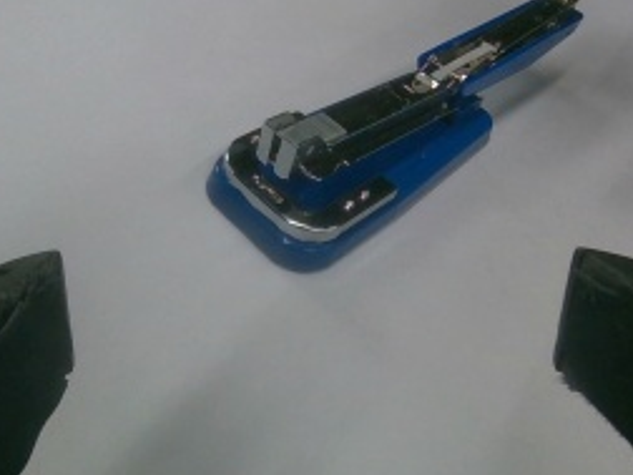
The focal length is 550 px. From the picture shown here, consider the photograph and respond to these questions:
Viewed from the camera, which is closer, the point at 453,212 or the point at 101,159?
the point at 101,159

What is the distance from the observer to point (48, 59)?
23.1 centimetres

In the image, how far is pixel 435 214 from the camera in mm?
222

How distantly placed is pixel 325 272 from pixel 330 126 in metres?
0.050

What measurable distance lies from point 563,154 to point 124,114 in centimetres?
20.2

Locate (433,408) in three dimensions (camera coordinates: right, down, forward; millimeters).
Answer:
(34, 51, 167)

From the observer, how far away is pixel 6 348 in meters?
0.068

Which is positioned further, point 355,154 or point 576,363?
point 355,154

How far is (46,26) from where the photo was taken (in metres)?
0.246

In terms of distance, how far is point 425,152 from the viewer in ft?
0.756

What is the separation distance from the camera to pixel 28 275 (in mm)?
78

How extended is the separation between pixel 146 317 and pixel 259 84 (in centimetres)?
13.5

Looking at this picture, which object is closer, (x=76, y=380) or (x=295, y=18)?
(x=76, y=380)

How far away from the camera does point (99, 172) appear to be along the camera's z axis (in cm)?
19.6

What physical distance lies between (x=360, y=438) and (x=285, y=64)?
0.603ft

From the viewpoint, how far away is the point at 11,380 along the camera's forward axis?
70 mm

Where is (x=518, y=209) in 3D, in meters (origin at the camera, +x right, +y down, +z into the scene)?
(0.083, -0.011, 0.236)

